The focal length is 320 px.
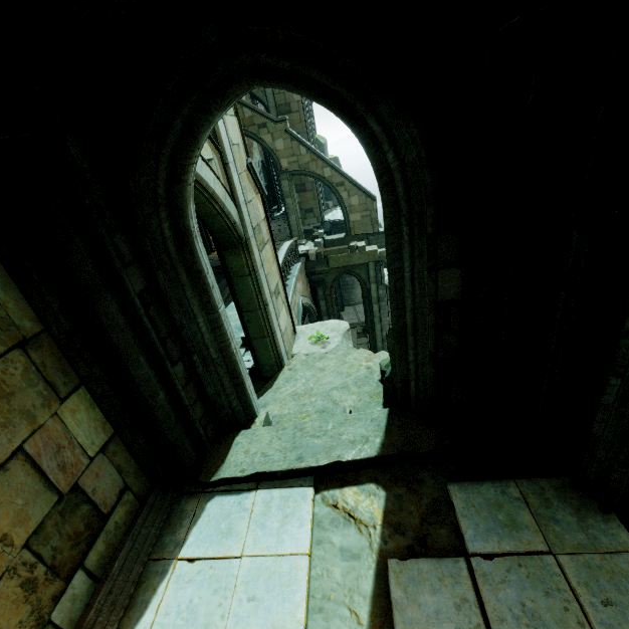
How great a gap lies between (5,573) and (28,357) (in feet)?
5.86

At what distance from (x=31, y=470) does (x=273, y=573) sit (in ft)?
8.53

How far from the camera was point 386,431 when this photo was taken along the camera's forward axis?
4620 mm

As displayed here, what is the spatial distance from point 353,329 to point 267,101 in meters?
17.9

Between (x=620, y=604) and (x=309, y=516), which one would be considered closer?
(x=620, y=604)

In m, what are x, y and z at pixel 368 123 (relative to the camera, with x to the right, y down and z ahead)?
(0.53, -1.89, 3.17)

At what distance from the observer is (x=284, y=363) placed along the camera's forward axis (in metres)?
9.49

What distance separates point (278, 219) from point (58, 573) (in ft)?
99.5

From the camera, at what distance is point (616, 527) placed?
3.28 metres

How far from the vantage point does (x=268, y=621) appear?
3.11 m

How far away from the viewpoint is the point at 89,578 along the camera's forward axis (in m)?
3.38

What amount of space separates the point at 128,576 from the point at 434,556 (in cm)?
340

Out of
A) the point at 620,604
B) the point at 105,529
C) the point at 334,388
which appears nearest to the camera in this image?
the point at 620,604

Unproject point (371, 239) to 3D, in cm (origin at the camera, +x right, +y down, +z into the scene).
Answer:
(407, -537, 2296)

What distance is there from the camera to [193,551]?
3.83m

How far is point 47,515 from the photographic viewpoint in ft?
9.99

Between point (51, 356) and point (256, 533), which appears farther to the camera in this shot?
point (256, 533)

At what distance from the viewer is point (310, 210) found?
26.3 m

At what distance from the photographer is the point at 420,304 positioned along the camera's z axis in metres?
4.04

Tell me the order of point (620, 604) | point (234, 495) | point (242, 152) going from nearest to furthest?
point (620, 604) < point (234, 495) < point (242, 152)

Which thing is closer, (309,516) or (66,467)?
(66,467)

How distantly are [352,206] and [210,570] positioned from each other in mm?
21326

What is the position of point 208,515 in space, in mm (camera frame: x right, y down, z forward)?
(-1374, 2615, 4175)
